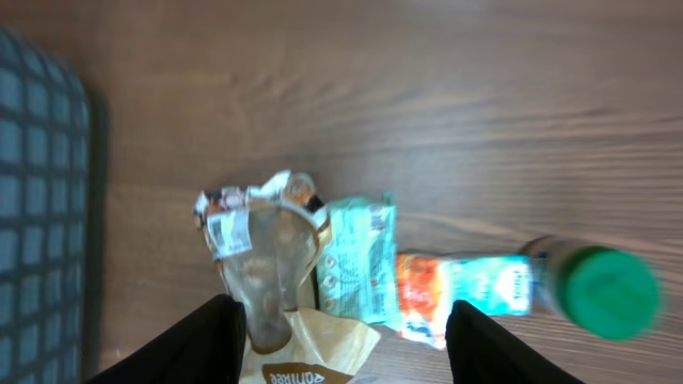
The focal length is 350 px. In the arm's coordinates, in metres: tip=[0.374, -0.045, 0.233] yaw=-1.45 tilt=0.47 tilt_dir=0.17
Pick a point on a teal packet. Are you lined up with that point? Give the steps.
Teal packet: at (354, 270)
Spot straight below the gripper: (347, 233)
Error right in the picture ≈ 0.008 m
Error up in the picture ≈ -0.034 m
Picture right, in the arm's axes = (cos(yaw), sin(yaw)) = (cos(-1.45), sin(-1.45)) = (0.121, -0.993)
Picture up, in the arm's axes = (-sin(yaw), cos(yaw)) = (0.993, 0.121)
Move = error right × picture right + error up × picture up = 0.008 × (0.121, -0.993) + (-0.034) × (0.993, 0.121) = (-0.033, -0.012) m
Goal = tip + move = (0.374, -0.045) + (-0.033, -0.012) = (0.341, -0.057) m
Length of the move = √((-0.033)² + (-0.012)²) = 0.035 m
Lined up (within 0.02 m)? 0.035 ≥ 0.02, so no
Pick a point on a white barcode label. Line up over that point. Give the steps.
White barcode label: at (228, 224)
Spot straight below the gripper: (347, 233)
Error right in the picture ≈ -0.105 m
Error up in the picture ≈ 0.008 m
Picture right, in the arm's axes = (cos(yaw), sin(yaw)) = (cos(-1.45), sin(-1.45)) = (0.121, -0.993)
Picture up, in the arm's axes = (-sin(yaw), cos(yaw)) = (0.993, 0.121)
Move = error right × picture right + error up × picture up = -0.105 × (0.121, -0.993) + 0.008 × (0.993, 0.121) = (-0.005, 0.105) m
Goal = tip + move = (0.374, -0.045) + (-0.005, 0.105) = (0.369, 0.060) m
Length of the move = √((-0.005)² + 0.105²) = 0.105 m
Lined up before moving (within 0.02 m)? 0.105 ≥ 0.02, so no
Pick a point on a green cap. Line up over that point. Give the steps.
Green cap: at (608, 292)
Spot straight below the gripper: (347, 233)
Error right in the picture ≈ 0.192 m
Error up in the picture ≈ -0.034 m
Picture right, in the arm's axes = (cos(yaw), sin(yaw)) = (cos(-1.45), sin(-1.45)) = (0.121, -0.993)
Picture up, in the arm's axes = (-sin(yaw), cos(yaw)) = (0.993, 0.121)
Move = error right × picture right + error up × picture up = 0.192 × (0.121, -0.993) + (-0.034) × (0.993, 0.121) = (-0.011, -0.195) m
Goal = tip + move = (0.374, -0.045) + (-0.011, -0.195) = (0.363, -0.240) m
Length of the move = √((-0.011)² + (-0.195)²) = 0.195 m
Lined up before moving (within 0.02 m)? 0.195 ≥ 0.02, so no
